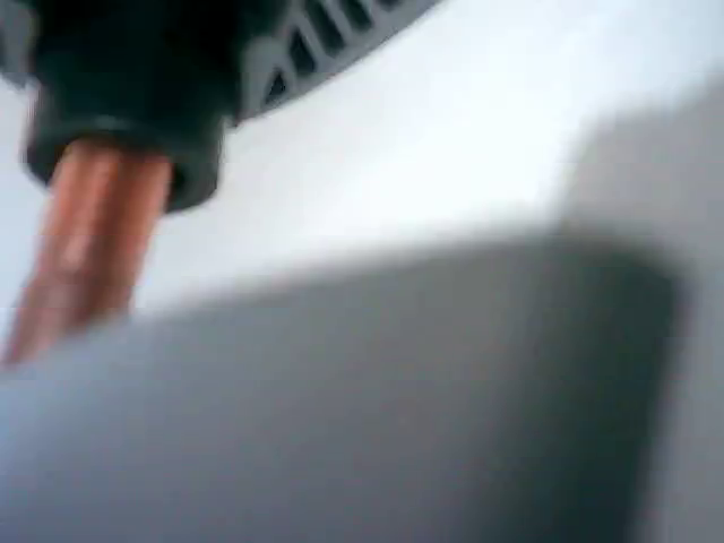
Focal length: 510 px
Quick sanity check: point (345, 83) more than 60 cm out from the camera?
No
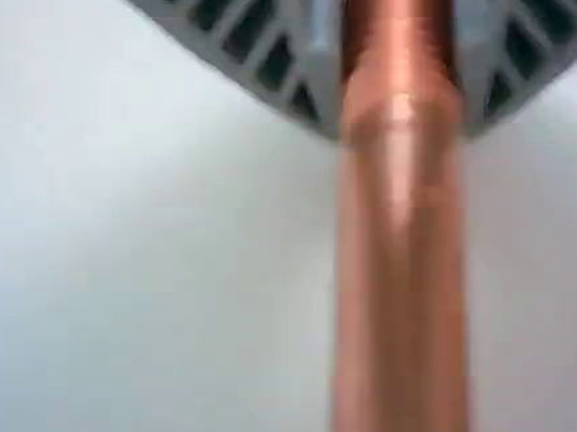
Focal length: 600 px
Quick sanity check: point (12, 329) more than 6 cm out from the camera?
Yes
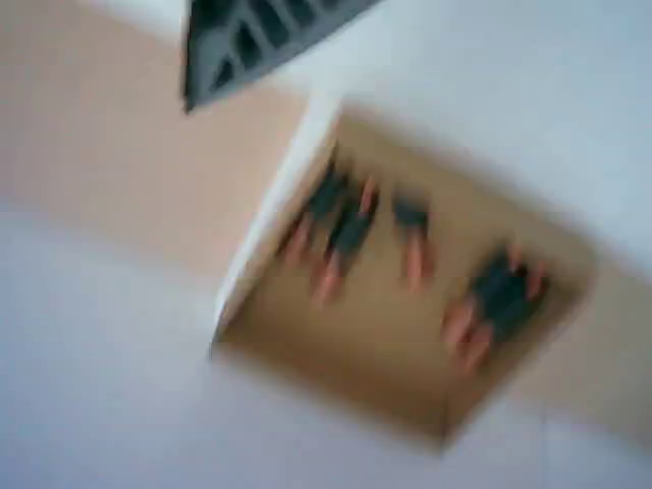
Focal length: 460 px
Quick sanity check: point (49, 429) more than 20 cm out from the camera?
Yes
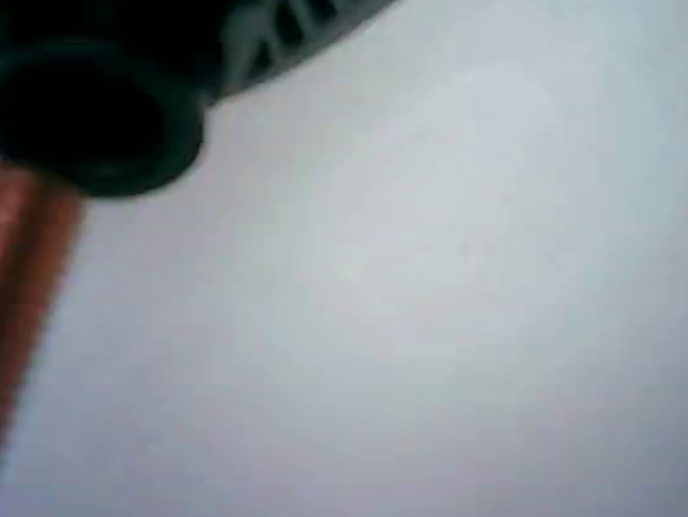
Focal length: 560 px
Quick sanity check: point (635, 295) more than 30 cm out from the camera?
No
